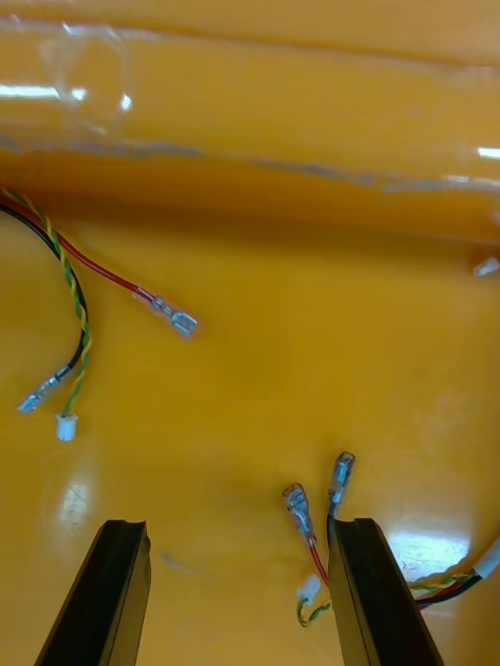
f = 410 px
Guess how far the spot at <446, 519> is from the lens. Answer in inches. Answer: 5.7 in
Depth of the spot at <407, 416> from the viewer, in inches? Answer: 5.4 in
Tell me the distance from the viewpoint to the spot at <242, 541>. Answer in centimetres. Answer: 15.0 cm
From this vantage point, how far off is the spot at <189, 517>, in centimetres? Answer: 14.9 cm
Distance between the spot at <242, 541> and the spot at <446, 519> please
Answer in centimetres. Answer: 7.3 cm
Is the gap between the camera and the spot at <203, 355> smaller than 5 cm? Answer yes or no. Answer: No
